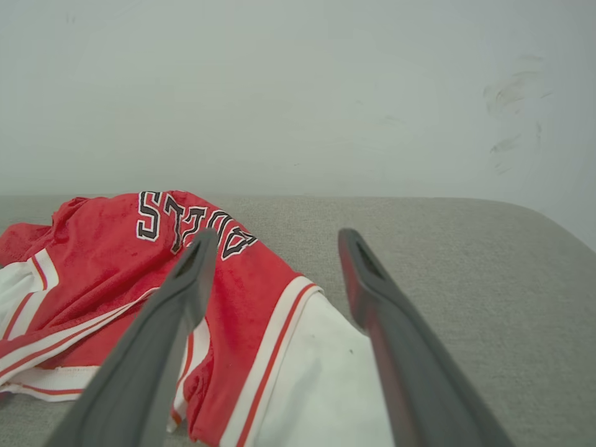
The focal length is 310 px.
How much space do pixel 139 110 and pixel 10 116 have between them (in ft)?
0.951

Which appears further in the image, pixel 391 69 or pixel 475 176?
pixel 475 176

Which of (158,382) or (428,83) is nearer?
(158,382)

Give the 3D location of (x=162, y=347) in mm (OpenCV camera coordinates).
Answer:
(-31, 28, 66)

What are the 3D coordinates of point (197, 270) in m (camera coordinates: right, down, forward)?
(-0.029, 0.014, 0.086)

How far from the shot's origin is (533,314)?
10.20 inches

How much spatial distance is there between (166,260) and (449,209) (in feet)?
1.165

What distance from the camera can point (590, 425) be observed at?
7.41 inches

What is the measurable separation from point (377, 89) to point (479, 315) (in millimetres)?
404

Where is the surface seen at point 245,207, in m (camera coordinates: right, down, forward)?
(-0.071, -0.022, 0.401)

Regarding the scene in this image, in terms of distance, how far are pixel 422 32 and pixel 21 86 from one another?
73.3 centimetres

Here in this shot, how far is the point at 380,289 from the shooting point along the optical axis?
84mm

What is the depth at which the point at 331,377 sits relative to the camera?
0.202 metres

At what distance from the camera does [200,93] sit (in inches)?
20.80

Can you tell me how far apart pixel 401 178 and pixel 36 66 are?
725 mm

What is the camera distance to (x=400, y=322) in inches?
2.99

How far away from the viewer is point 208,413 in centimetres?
15.5

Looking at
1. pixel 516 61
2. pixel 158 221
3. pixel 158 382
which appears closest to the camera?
pixel 158 382

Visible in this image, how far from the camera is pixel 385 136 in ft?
1.843

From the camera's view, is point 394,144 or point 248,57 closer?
point 248,57

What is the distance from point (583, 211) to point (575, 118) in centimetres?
20.3

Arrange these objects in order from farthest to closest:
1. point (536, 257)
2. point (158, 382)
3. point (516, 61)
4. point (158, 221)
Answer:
point (516, 61)
point (536, 257)
point (158, 221)
point (158, 382)

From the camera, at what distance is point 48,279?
10.25 inches
